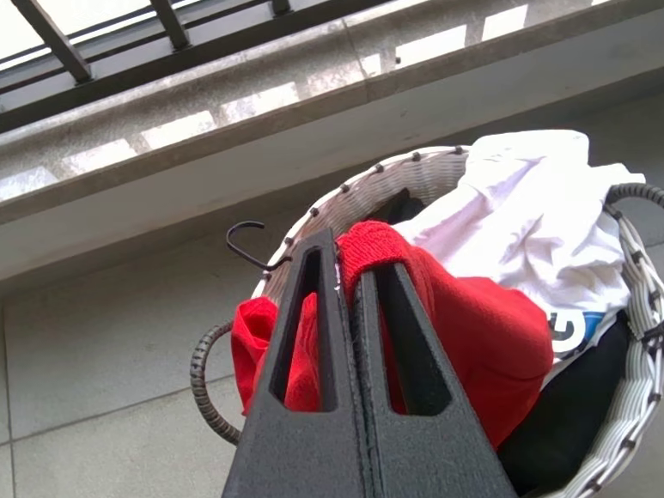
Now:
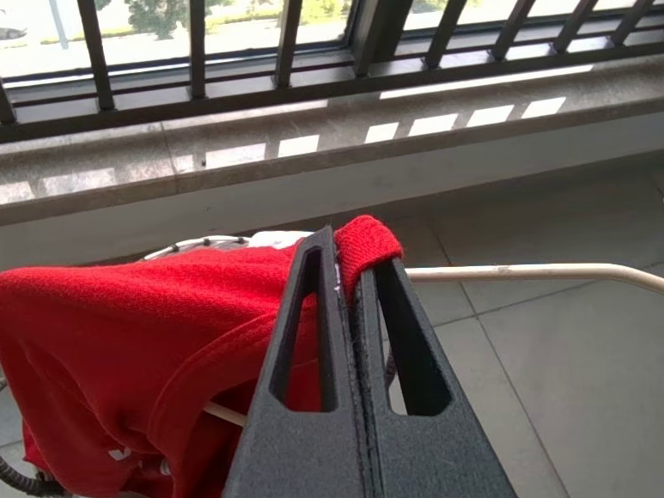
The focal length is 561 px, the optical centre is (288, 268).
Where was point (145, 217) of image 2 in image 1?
[334, 134]
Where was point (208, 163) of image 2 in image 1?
[402, 59]
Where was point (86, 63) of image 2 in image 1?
out of view
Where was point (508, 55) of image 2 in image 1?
out of view
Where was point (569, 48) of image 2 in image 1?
out of view
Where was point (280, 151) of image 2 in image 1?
[486, 32]
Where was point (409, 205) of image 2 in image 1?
[662, 76]
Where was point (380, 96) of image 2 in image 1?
out of view
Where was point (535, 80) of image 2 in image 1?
out of view
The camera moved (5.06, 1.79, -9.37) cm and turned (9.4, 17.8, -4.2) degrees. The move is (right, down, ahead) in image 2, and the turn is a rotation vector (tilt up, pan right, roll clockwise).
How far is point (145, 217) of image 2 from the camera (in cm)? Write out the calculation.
In image 1: (334, 134)
Lens distortion: small
Without the rotation = (334, 134) rotated by (-9.4, -17.8, 4.2) degrees = (165, 225)
Shift in x = 165 - 145 = 20 px
Pixels from centre = 165 - 288 = -123 px
Depth = (focal length * move right - pixels from centre * move ahead) / shift = (561 * 5.06 - (-123) * (-9.37)) / 20 = (2838.66 - 1152.51) / 20 = 1686.15 / 20 = 84.3 cm
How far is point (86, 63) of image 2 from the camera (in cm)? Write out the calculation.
In image 1: out of view, so can't triangulate
Depth by eye ~ 74.5 cm
